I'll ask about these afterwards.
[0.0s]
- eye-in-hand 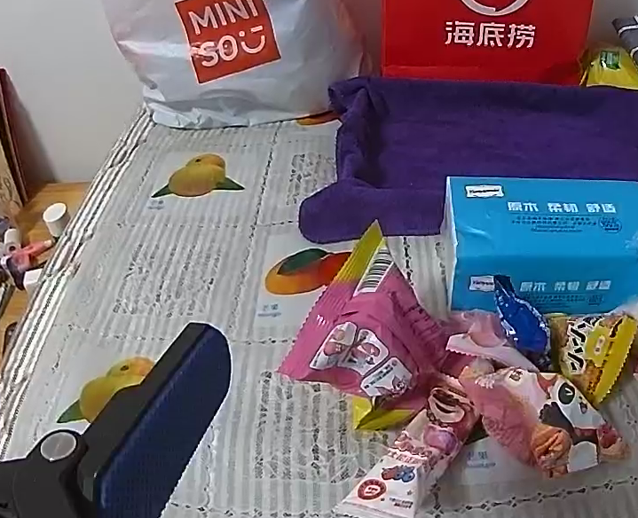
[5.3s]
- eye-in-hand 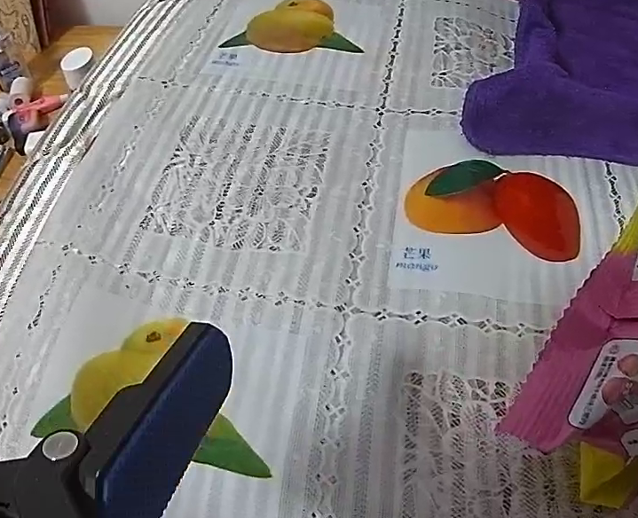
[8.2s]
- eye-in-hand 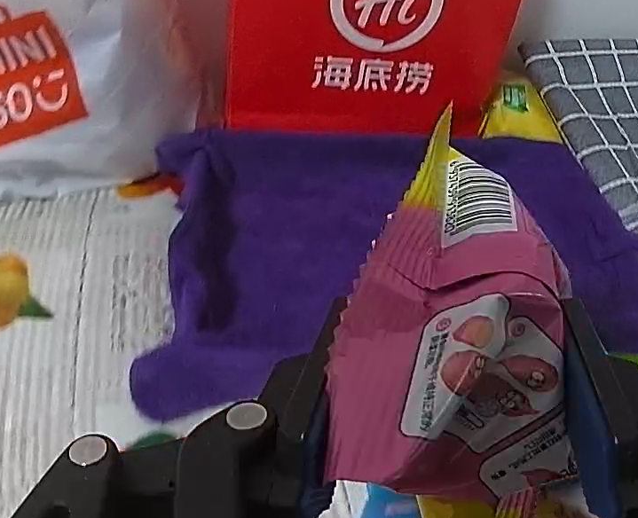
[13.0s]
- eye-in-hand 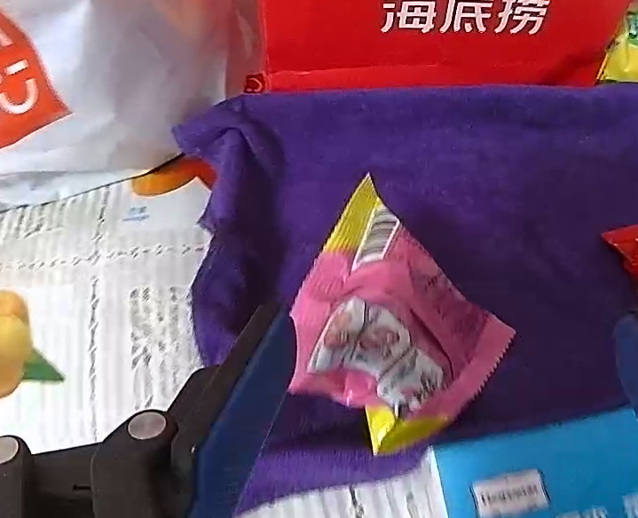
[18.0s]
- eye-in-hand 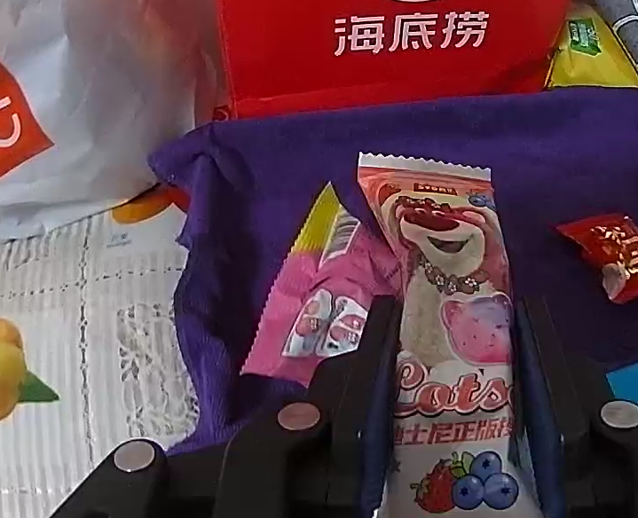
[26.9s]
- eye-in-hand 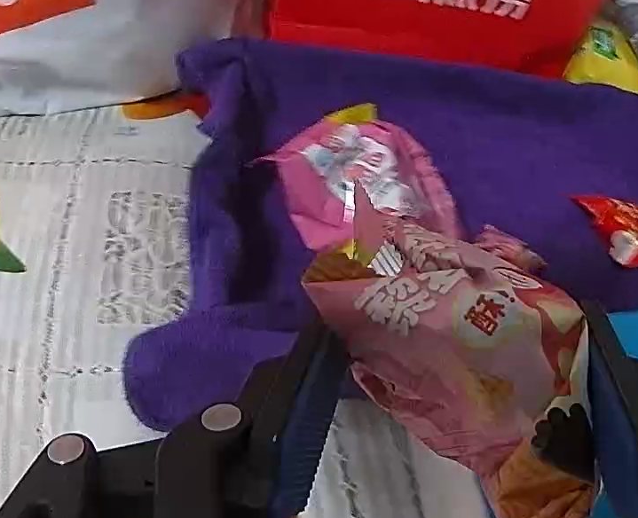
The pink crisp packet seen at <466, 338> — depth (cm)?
approx. 8.9 centimetres
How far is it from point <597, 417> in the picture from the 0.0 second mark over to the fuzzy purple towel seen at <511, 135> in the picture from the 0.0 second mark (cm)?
approx. 34.8 centimetres
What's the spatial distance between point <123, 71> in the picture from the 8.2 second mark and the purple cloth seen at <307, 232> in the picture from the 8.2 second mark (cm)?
approx. 17.5 centimetres
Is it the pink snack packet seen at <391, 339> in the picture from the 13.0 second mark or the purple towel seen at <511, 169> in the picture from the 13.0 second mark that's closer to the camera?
the pink snack packet
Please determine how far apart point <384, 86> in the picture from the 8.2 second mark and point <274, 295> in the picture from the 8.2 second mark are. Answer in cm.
approx. 18.6 centimetres
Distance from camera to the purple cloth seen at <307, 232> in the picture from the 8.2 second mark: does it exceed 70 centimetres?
no
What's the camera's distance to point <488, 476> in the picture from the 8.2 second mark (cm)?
approx. 10.1 centimetres
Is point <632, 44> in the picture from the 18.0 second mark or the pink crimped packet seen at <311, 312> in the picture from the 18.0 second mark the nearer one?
the pink crimped packet seen at <311, 312> in the picture from the 18.0 second mark
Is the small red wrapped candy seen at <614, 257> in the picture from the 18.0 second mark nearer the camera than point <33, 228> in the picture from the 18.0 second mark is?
yes
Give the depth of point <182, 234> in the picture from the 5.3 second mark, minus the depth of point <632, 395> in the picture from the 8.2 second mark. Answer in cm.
15.8 centimetres
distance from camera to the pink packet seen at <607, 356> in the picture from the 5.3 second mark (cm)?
approx. 12.7 centimetres
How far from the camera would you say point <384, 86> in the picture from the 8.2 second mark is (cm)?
approx. 41.4 centimetres
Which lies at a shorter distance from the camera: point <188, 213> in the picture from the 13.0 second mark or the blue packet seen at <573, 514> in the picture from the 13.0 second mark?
the blue packet seen at <573, 514> in the picture from the 13.0 second mark
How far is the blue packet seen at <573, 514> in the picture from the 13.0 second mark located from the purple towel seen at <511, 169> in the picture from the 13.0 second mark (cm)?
approx. 21.7 centimetres
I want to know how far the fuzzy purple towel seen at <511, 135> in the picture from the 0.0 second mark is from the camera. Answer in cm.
approx. 51.8 centimetres
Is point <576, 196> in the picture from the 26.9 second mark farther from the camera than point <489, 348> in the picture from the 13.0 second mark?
yes
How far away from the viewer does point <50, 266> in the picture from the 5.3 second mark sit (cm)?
approx. 22.1 centimetres
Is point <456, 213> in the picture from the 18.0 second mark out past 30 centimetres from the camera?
no
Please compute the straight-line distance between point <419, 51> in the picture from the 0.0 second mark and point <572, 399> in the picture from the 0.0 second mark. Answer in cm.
approx. 41.0 centimetres
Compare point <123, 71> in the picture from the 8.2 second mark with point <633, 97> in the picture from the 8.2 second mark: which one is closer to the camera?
point <123, 71> in the picture from the 8.2 second mark
